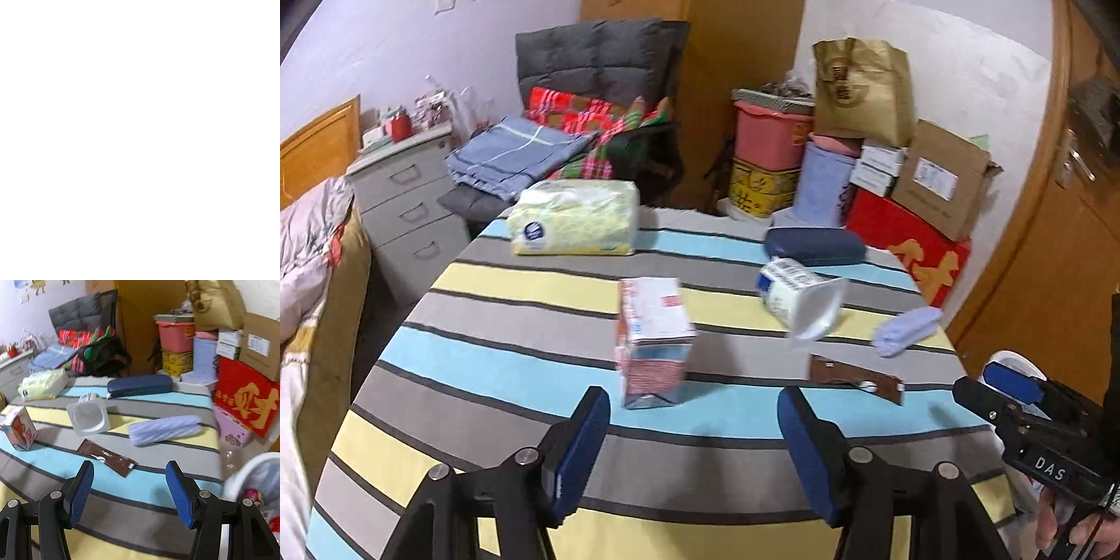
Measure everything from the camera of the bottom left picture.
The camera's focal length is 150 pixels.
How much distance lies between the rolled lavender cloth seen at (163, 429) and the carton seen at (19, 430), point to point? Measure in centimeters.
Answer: 23.3 cm
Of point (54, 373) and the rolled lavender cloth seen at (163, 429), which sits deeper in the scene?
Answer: Point (54, 373)
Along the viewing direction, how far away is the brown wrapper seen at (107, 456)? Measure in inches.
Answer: 7.9 in
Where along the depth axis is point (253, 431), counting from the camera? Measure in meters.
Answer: 0.666 m
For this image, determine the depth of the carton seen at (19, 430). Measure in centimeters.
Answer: 20.0 cm
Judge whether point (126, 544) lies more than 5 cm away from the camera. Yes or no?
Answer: Yes
